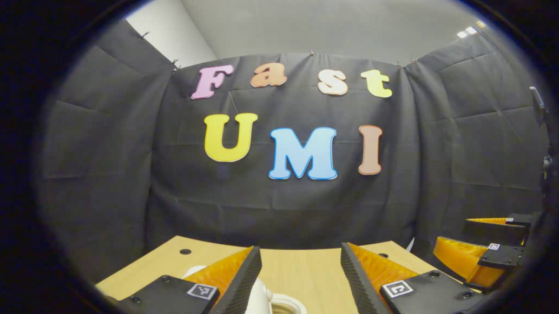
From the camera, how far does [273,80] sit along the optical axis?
1.097 metres

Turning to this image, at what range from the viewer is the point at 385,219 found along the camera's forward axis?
2.552 ft

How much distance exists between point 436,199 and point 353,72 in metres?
1.146

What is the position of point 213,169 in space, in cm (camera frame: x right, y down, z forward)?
(-41.7, 8.6, 103.0)

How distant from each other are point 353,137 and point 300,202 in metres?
0.562

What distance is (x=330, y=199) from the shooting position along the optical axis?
0.943m

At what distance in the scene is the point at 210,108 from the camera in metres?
1.114

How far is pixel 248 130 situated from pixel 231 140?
0.121 m

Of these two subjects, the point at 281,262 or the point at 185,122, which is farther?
the point at 185,122

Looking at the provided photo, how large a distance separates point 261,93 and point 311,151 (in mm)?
561

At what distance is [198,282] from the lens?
0.213 feet

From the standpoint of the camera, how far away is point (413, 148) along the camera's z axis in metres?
0.801

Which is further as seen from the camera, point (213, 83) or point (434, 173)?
point (213, 83)

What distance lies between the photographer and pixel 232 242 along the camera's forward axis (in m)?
0.914

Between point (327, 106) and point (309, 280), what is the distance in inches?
42.60

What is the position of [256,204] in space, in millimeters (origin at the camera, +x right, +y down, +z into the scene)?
(-140, 312, 968)

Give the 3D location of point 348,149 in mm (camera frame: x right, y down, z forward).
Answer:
(415, -57, 984)

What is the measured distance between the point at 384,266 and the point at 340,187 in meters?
0.935

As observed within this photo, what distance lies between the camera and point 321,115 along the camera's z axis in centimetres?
104.0

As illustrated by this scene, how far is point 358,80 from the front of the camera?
107.7 cm

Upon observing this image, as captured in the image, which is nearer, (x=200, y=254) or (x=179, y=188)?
(x=200, y=254)
